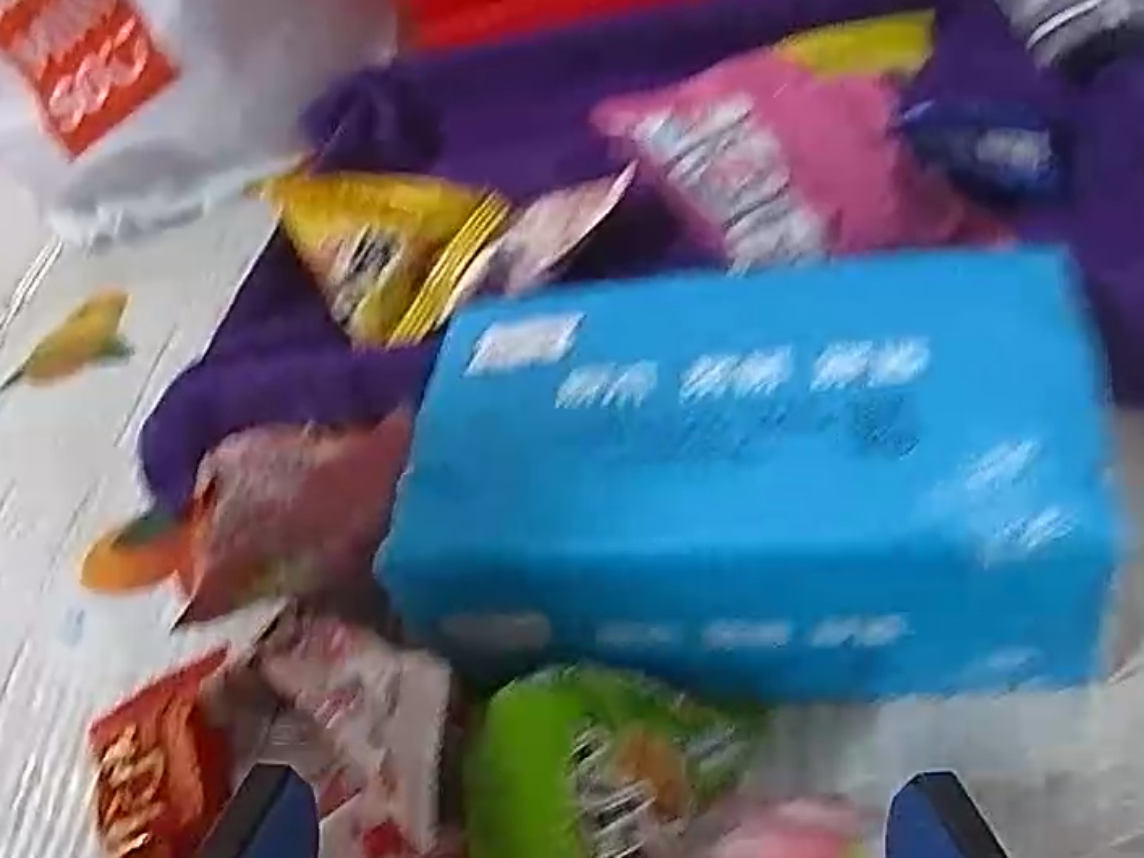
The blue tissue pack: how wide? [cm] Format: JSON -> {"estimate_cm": 9.8}
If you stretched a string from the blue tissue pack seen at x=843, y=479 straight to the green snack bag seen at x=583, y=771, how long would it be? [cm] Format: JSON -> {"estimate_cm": 7.4}
